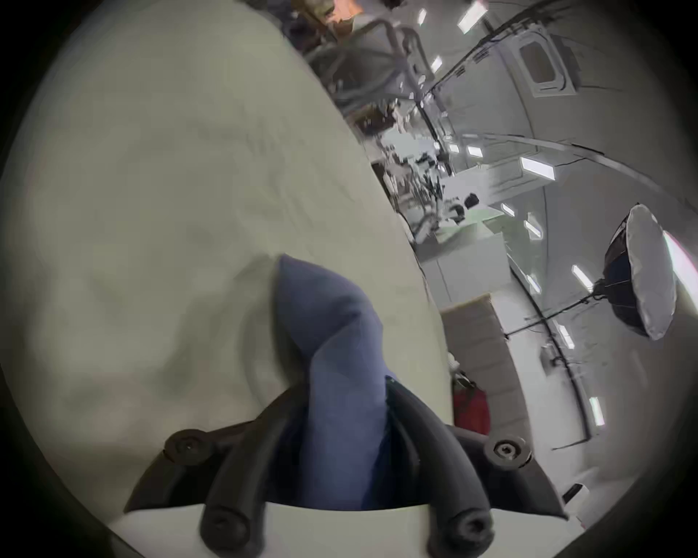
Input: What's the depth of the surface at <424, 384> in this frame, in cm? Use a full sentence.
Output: Judging by eye, the surface at <424, 384> is 39.6 cm from the camera.
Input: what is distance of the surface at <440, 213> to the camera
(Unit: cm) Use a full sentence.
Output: Relative to the camera, the surface at <440, 213> sits at a depth of 267.2 cm.
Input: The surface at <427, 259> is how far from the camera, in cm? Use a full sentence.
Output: In this image, the depth of the surface at <427, 259> is roughly 326.7 cm.
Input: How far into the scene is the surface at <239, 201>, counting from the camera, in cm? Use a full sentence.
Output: Seen from the camera, the surface at <239, 201> lies at a depth of 12.1 cm.
